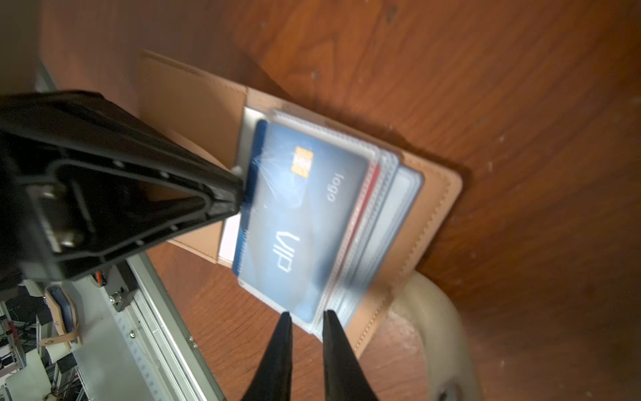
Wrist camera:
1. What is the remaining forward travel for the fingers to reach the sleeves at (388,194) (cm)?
1.6 centimeters along the approach axis.
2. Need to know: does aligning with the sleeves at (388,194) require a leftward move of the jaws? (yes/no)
No
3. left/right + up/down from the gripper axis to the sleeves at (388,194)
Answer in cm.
Go 3.2 centimeters right and 4.9 centimeters up.
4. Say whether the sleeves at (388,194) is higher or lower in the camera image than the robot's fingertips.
In the camera image, the sleeves at (388,194) appears higher than the robot's fingertips.
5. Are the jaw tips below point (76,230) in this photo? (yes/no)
Yes.
